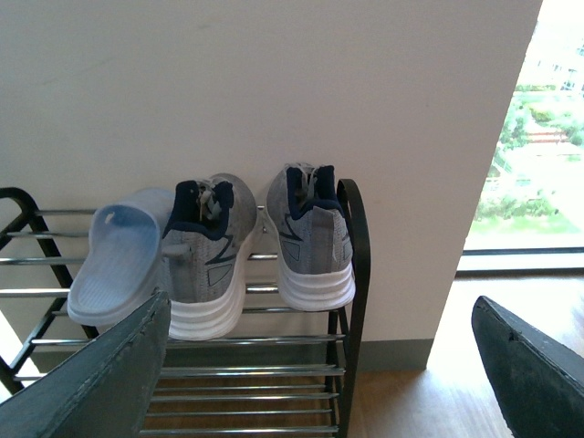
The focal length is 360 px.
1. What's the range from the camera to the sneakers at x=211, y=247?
33.4 cm.
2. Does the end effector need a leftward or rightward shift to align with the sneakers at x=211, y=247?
Left.
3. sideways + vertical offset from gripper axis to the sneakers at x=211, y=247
Left by 8.3 cm / down by 11.7 cm.
